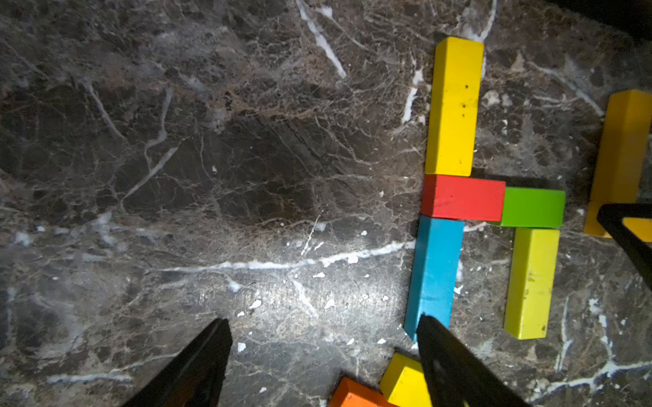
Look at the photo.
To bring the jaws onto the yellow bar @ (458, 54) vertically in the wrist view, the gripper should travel 10.0 centimetres up.
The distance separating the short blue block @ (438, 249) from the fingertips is 11.5 centimetres.
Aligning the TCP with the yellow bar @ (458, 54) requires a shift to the right.
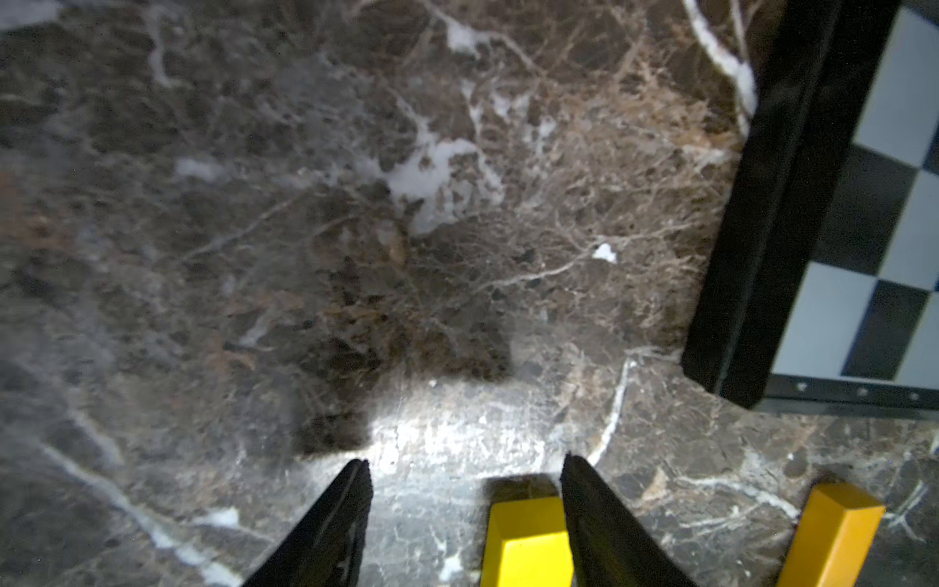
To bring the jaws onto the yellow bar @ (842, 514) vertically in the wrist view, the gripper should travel 7.2 centimetres down.
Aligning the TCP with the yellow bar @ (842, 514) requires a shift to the right.
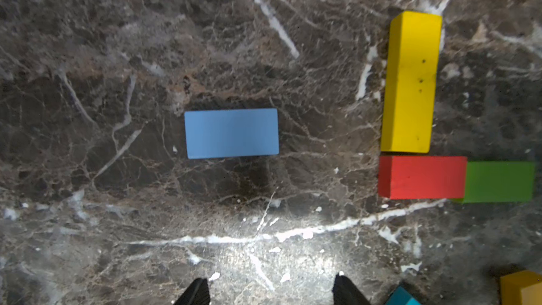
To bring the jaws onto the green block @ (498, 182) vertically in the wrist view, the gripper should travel 0.9 centimetres up.
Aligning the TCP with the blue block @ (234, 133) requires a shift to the left.
